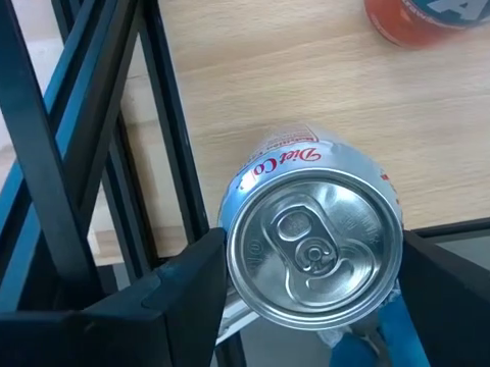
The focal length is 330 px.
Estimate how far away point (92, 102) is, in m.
0.131
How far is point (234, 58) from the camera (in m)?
0.204
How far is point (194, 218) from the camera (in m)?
0.263
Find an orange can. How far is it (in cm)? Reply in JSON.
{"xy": [417, 23], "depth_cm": 16.1}
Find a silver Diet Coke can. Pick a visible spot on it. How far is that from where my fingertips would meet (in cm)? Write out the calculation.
Where the fingertips would meet: at (313, 244), depth ≈ 11.0 cm
Silver Diet Coke can: at (310, 217), depth ≈ 9.7 cm
Ahead = object depth - fingertip depth = 9.7 - 11.0 = -1.3 cm
Right of the fingertips ≈ -0.2 cm
Down from the fingertips ≈ -1.0 cm
Distance = √(ahead² + right² + down²) = √((-1.3)² + (-0.2)² + (-1.0)²) = 1.7 cm
